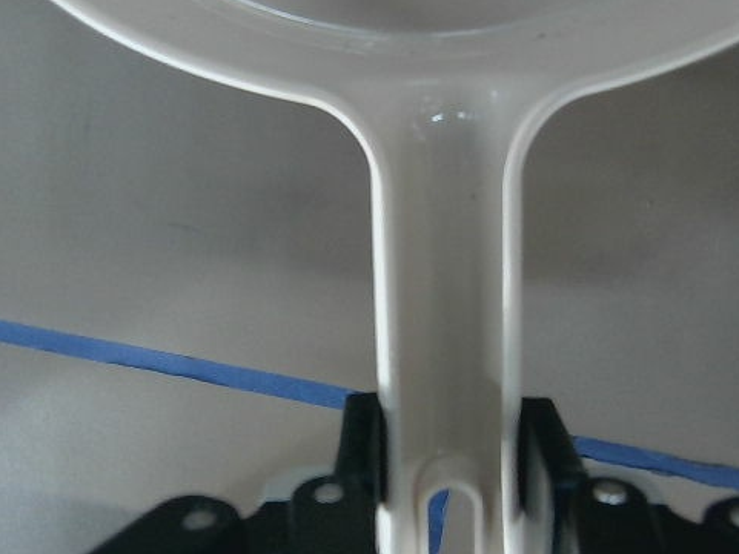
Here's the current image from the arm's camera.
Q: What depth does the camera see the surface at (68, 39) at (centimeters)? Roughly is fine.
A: approximately 26 centimeters
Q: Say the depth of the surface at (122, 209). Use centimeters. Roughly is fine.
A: approximately 27 centimeters
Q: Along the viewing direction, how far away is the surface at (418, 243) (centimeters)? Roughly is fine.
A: approximately 15 centimeters
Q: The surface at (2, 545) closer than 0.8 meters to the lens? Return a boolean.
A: true
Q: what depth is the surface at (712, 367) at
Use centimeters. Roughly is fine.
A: approximately 24 centimeters
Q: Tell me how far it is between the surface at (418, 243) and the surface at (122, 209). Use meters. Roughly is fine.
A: approximately 0.16 meters
